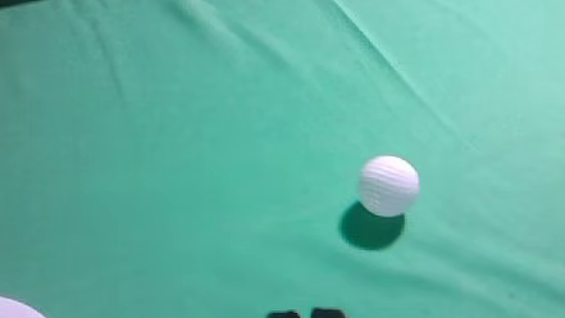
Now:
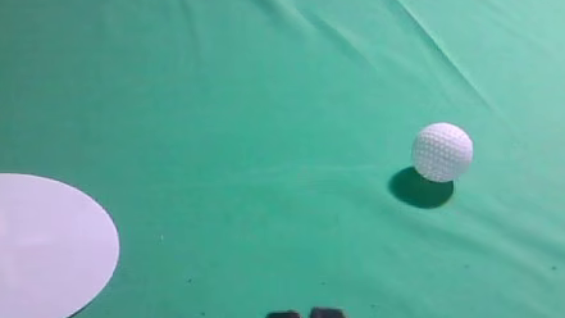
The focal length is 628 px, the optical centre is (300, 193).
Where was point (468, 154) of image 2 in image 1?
[415, 185]
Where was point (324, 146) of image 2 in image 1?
[268, 191]
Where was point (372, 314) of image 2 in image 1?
out of view
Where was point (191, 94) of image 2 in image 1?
[121, 151]
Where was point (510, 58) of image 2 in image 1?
[447, 45]
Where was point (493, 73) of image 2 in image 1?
[432, 67]
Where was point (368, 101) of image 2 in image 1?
[307, 126]
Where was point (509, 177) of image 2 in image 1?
[458, 194]
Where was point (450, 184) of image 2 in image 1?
[400, 216]
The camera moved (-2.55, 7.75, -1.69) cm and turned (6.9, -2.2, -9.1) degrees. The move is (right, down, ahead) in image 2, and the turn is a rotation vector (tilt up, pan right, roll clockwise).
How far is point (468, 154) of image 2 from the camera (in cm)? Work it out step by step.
Same point in image 1: (415, 185)
Lens distortion: small
With the camera's turn undone = (415, 185) rotated by (-6.9, 2.2, 9.1) degrees = (435, 281)
Disparity in y = 281 - 154 = 127 px
Pixels from centre = 281 - 193 = 88 px
Depth = (focal length · move down - pixels from centre · move ahead) / disparity = (628 · 7.75 - 88 · (-1.69)) / 127 = (4867 - (-148.72)) / 127 = 5015.72 / 127 = 39.5 cm
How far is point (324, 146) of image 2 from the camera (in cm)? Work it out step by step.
Same point in image 1: (268, 191)
Lens distortion: small
With the camera's turn undone = (268, 191) rotated by (-6.9, 2.2, 9.1) degrees = (287, 263)
Disparity in y = 263 - 146 = 117 px
Pixels from centre = 263 - 193 = 70 px
Depth = (focal length · move down - pixels from centre · move ahead) / disparity = (628 · 7.75 - 70 · (-1.69)) / 117 = (4867 - (-118.3)) / 117 = 4985.3 / 117 = 42.6 cm
